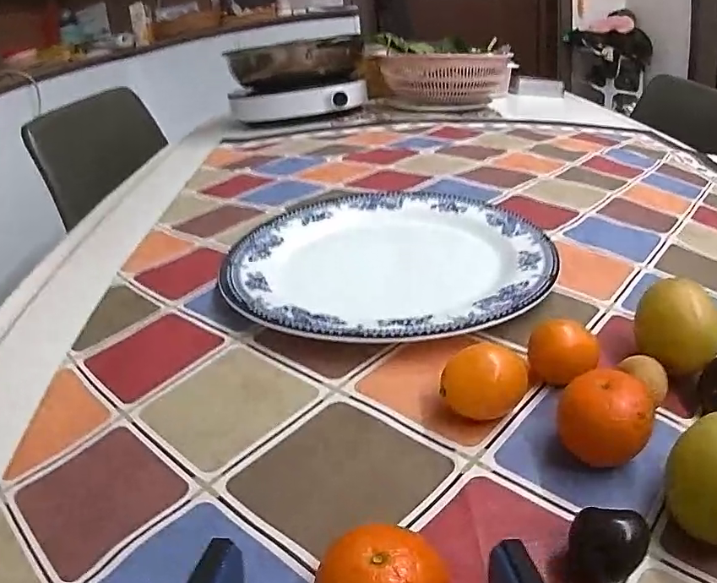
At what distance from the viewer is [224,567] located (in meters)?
0.095

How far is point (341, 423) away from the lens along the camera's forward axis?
0.223 metres

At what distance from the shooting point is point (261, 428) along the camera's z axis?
22.3 centimetres

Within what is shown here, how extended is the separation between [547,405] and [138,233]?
408 mm

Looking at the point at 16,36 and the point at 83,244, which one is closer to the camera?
the point at 83,244

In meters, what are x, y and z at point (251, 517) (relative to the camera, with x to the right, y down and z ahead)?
(-0.042, 0.084, 0.180)

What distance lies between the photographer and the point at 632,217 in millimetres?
426

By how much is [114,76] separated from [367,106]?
119.2cm

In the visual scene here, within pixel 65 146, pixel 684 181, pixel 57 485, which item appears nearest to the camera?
pixel 57 485

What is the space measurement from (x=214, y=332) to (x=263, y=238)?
107mm

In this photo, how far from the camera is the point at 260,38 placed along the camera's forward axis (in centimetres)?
187.5

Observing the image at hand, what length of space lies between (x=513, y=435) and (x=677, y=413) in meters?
0.087

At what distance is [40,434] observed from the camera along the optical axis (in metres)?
0.233

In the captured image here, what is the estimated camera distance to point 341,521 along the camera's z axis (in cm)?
17.6

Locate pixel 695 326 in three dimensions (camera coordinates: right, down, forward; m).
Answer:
(0.160, 0.008, 0.210)

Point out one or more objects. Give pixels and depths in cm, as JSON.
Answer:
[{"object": "dark plum", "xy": [608, 545], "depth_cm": 13.5}, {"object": "checked tablecloth", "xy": [236, 401], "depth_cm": 24.2}, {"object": "empty blue-rimmed plate", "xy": [519, 241], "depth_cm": 35.2}]

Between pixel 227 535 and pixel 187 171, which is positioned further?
pixel 187 171

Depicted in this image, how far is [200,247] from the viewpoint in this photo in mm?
422
